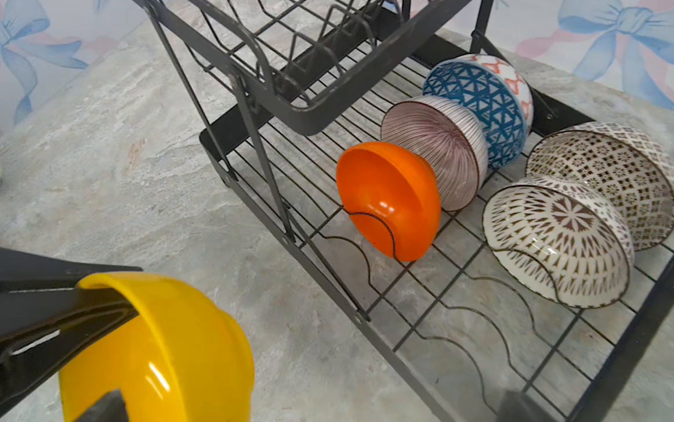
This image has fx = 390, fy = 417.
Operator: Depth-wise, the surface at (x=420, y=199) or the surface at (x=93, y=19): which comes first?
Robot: surface at (x=420, y=199)
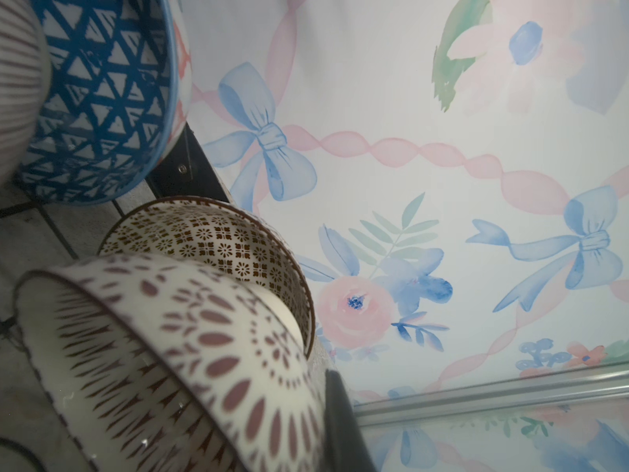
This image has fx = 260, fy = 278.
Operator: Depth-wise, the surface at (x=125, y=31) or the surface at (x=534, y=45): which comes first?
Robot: surface at (x=125, y=31)
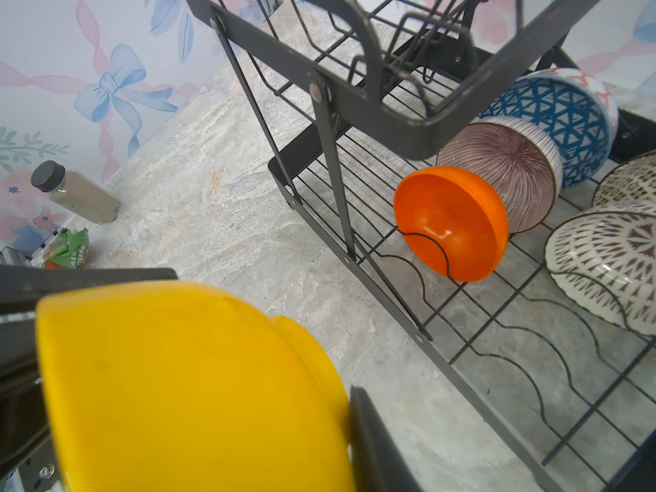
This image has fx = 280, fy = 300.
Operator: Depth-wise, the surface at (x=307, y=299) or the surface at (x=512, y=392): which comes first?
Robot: surface at (x=512, y=392)
